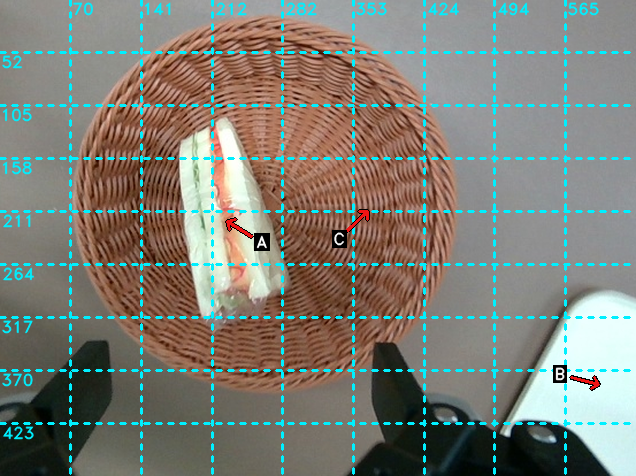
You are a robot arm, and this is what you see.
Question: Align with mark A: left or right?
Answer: Pretty sure it's left.

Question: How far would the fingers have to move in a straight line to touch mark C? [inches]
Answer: 9.3 in away.

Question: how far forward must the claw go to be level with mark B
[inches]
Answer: 9.1 in or so.

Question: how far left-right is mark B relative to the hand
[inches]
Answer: My estimate is 12.4 in to the right.

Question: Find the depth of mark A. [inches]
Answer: The camera is 11.8 in from mark A.

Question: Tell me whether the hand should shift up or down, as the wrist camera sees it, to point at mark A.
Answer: Up, in its own frame.

